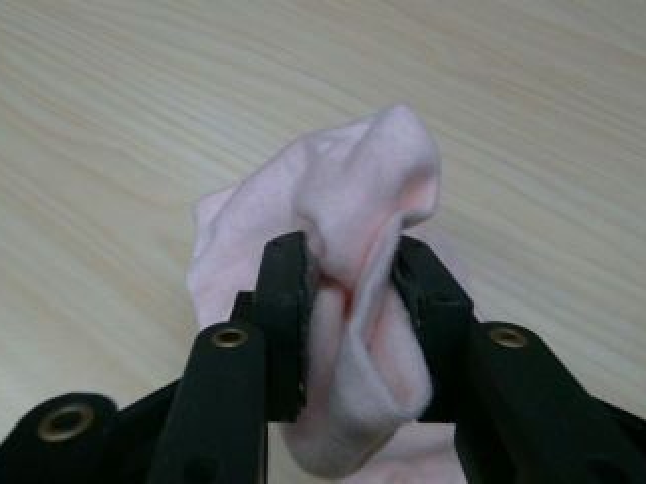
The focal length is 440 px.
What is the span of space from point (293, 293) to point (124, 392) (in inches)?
5.48

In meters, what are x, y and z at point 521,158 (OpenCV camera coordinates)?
(0.100, -0.042, 0.225)

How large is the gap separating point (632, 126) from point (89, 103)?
29.3 centimetres

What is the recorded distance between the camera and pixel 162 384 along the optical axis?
0.591 feet

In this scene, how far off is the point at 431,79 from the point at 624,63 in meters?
0.109

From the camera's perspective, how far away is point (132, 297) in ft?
0.640

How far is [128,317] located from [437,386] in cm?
15.6

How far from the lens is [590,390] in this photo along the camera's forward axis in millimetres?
181

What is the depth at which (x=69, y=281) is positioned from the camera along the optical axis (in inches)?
7.80

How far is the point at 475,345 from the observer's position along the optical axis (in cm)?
7.0

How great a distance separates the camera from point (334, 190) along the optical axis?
0.322 ft

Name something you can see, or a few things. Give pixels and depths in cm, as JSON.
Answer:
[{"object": "pink cloth", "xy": [352, 232], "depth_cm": 9.4}]

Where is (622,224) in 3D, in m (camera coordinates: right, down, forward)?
(0.140, -0.008, 0.210)

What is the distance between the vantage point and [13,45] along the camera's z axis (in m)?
0.259

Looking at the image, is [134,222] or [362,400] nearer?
[362,400]

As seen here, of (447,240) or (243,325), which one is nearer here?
(243,325)

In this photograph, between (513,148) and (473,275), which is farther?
(513,148)

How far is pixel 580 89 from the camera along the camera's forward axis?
0.243m
